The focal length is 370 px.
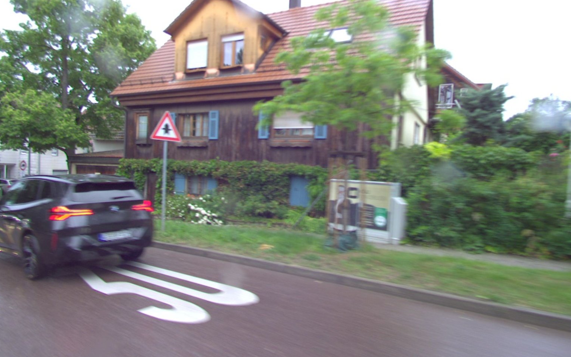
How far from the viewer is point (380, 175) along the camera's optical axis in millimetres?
11984

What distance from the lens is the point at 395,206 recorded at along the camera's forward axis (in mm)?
9404

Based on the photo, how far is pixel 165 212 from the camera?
19.6 ft

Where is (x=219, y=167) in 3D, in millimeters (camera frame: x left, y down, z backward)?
(2645, -425, -14559)

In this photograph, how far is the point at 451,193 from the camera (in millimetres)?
9213

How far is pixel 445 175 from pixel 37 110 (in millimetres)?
17446

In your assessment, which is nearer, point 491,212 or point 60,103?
point 491,212

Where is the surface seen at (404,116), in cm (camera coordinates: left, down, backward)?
(-220, -112, -705)

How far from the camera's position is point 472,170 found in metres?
11.0

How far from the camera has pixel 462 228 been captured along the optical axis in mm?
8865

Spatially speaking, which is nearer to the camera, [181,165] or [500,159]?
[500,159]

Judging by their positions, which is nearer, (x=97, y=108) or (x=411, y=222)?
(x=411, y=222)

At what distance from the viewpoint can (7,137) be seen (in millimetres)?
17758

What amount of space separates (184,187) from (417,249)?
10145mm

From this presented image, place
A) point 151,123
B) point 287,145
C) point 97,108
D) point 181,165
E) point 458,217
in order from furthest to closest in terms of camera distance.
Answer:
point 97,108 > point 151,123 > point 181,165 > point 287,145 > point 458,217

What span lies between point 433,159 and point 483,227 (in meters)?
2.97

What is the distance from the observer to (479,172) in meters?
11.0

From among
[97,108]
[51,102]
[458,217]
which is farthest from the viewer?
[97,108]

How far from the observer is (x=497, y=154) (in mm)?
10641

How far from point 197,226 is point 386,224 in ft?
15.7

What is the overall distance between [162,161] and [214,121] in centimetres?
314

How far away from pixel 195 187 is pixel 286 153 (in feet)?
15.5

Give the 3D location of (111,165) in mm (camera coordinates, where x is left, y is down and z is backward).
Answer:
(8570, -634, -17816)
